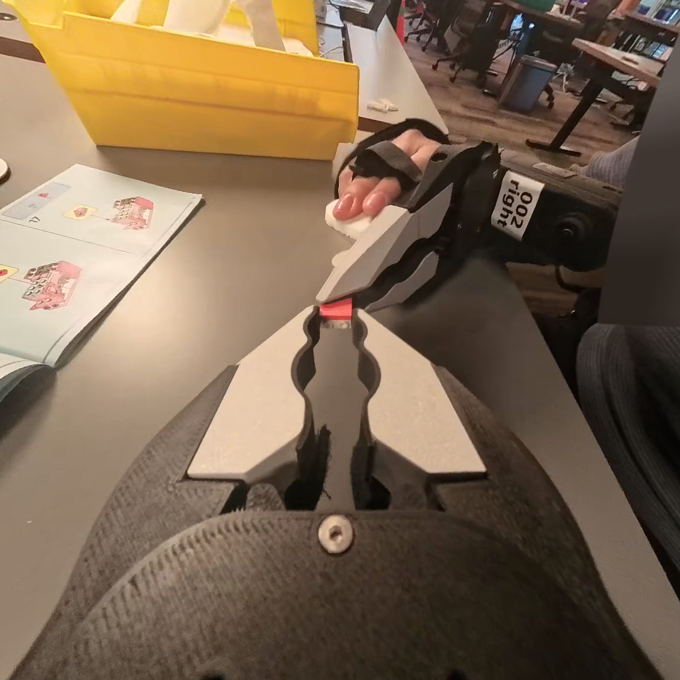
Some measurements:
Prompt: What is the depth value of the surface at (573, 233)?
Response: 171 millimeters

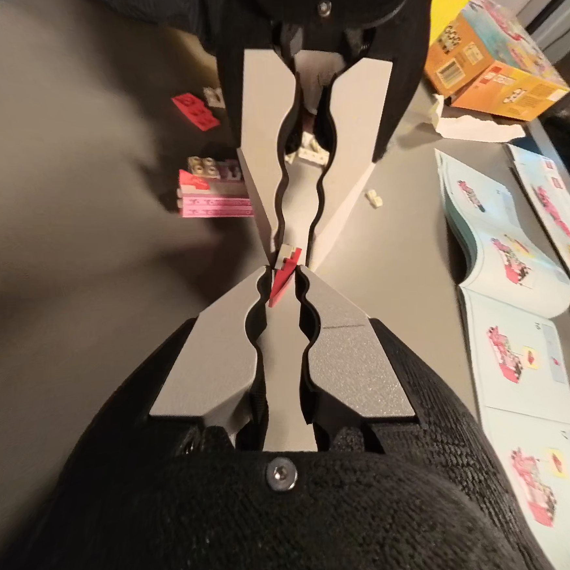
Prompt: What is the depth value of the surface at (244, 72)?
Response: 123 millimeters

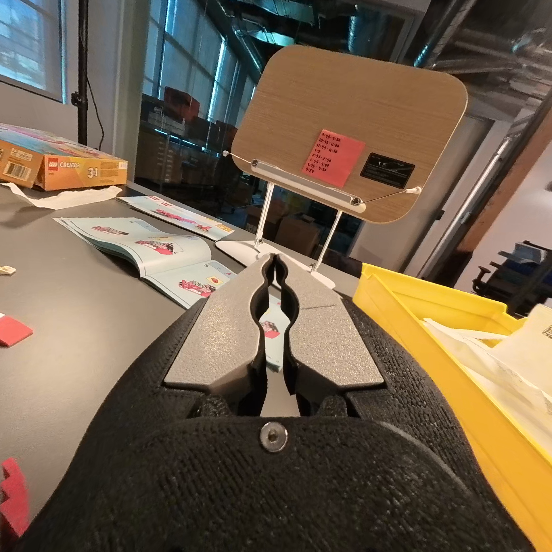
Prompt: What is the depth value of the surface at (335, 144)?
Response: 387 millimeters

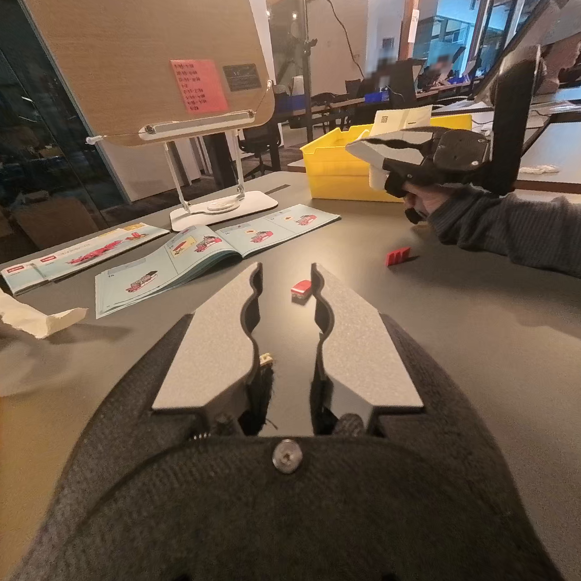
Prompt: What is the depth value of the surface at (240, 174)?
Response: 570 millimeters

